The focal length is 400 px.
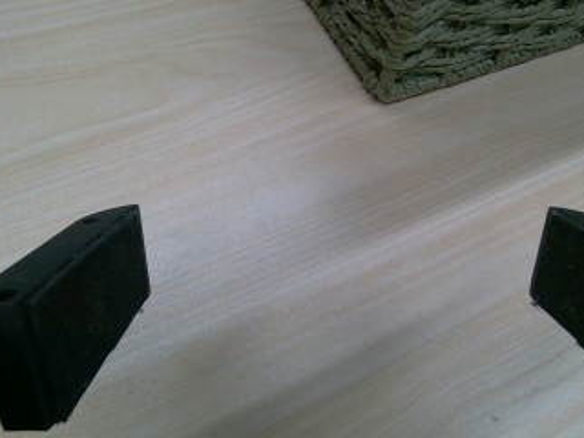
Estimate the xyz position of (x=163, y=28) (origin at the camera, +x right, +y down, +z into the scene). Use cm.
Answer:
(-5.8, -8.7, 18.3)

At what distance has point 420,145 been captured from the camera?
15.9 cm

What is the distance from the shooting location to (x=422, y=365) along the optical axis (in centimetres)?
11.9

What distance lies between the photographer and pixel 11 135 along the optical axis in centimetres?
15.2

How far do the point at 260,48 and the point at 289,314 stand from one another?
122 mm

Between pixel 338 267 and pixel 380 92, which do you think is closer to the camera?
pixel 338 267

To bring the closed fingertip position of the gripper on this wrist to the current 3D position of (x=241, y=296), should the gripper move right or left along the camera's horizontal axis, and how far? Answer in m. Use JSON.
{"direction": "left", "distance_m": 0.031}

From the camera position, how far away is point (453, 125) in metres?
0.17

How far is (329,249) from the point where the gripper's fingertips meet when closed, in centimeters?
2.6

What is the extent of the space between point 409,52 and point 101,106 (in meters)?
0.12

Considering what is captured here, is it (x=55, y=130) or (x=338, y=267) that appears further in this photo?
(x=55, y=130)

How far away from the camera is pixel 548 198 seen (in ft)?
0.49

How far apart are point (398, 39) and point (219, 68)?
76mm

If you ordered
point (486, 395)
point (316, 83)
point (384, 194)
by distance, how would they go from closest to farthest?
point (486, 395) → point (384, 194) → point (316, 83)

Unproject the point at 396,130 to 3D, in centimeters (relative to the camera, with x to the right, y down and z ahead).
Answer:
(4.4, -3.7, 16.2)

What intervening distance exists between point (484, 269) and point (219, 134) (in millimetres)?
110

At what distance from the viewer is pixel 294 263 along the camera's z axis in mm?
133

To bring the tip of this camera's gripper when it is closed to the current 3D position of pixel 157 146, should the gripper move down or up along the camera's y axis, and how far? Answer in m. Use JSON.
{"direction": "up", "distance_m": 0.029}

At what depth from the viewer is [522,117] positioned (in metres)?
0.17

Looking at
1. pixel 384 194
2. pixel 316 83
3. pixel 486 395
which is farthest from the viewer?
pixel 316 83

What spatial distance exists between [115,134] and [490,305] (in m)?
0.15

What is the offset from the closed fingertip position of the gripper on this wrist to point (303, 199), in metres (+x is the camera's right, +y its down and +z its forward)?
(-0.011, -0.009, 0.034)

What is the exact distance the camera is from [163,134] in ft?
0.51

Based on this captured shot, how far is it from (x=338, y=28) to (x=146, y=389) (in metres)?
0.16

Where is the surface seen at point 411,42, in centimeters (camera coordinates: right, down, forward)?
(4.5, -6.6, 14.7)

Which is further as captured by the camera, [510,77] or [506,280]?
[510,77]

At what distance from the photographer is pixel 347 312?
12.6 centimetres
